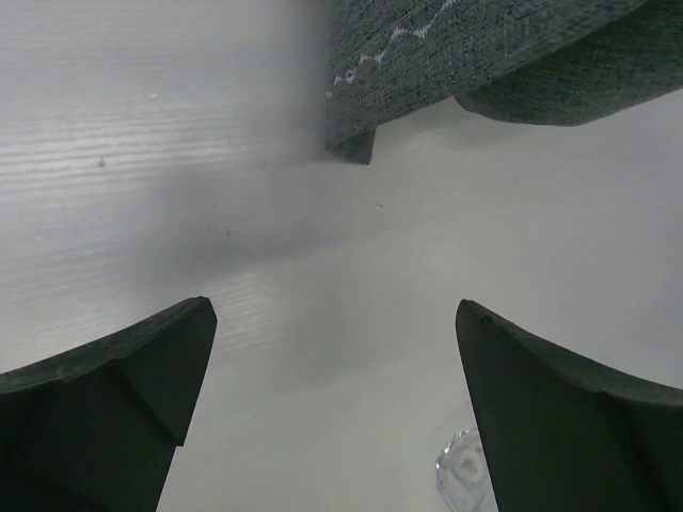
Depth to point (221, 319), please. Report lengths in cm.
23.6 cm.
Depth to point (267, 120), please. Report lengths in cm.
22.4 cm.
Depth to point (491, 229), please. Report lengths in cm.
29.0 cm.
